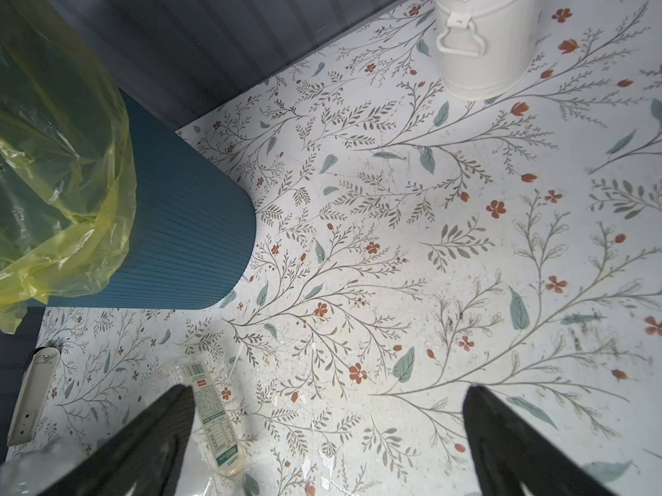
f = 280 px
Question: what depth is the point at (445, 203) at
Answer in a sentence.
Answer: In this image, the depth of the point at (445, 203) is roughly 29.6 cm.

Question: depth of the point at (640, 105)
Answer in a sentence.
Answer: From where the picture was taken, the point at (640, 105) is about 24.4 cm away.

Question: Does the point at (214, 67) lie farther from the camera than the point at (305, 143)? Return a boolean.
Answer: True

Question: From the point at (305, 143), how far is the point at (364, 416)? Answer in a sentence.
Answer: As the crow flies, the point at (305, 143) to the point at (364, 416) is 33.5 cm.

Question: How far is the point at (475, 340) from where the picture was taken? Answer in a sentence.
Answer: From where the picture was taken, the point at (475, 340) is about 25.3 cm away.

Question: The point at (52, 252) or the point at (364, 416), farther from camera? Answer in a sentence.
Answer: Of the point at (52, 252) and the point at (364, 416), the camera is farther from the point at (364, 416).

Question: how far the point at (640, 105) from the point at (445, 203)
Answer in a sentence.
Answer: The straight-line distance between the point at (640, 105) and the point at (445, 203) is 17.4 cm.

